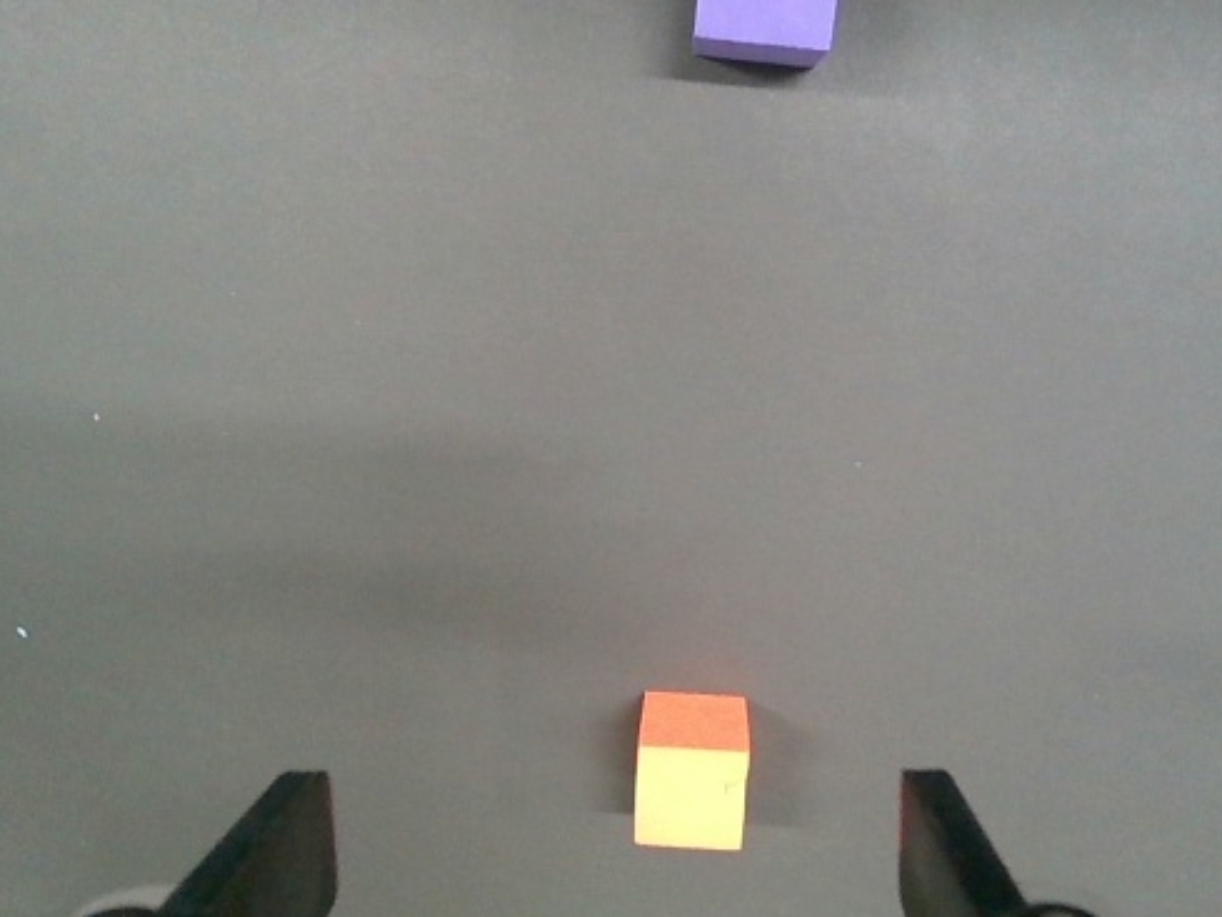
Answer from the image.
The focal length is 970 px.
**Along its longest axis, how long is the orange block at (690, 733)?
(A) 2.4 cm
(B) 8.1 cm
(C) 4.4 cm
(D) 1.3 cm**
(B) 8.1 cm

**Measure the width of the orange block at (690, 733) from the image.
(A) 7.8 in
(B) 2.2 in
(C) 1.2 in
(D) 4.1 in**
(B) 2.2 in

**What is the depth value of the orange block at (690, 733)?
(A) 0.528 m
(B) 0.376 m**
(A) 0.528 m

